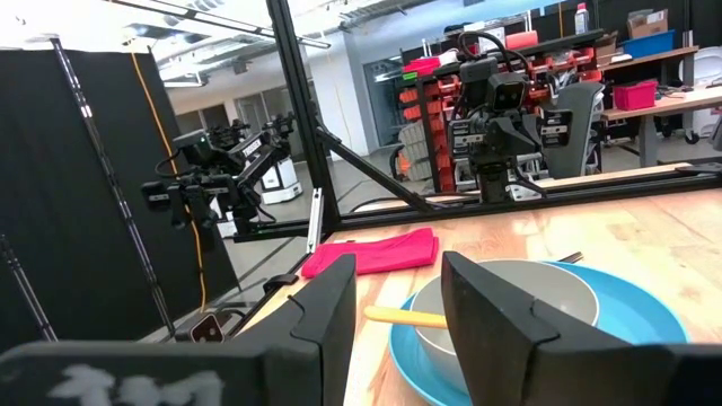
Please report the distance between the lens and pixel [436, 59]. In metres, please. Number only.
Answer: 2.42
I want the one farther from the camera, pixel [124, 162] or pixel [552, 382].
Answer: pixel [124, 162]
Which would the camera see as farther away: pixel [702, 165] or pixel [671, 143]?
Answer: pixel [671, 143]
